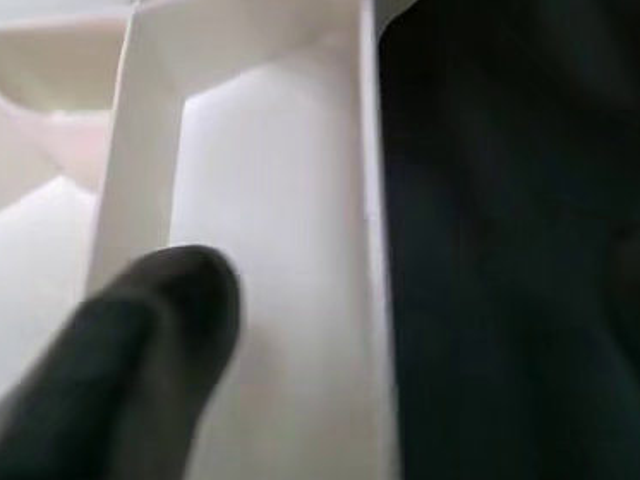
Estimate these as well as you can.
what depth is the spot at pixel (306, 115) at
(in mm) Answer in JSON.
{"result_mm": 169}

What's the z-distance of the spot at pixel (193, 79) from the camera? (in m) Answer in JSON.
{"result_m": 0.176}

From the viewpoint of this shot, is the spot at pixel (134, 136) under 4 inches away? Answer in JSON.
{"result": false}

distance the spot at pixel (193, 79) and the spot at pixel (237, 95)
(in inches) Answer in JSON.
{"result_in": 0.5}

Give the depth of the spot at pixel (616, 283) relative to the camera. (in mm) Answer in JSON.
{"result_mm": 96}

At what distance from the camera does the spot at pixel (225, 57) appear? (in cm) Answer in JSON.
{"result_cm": 17.5}

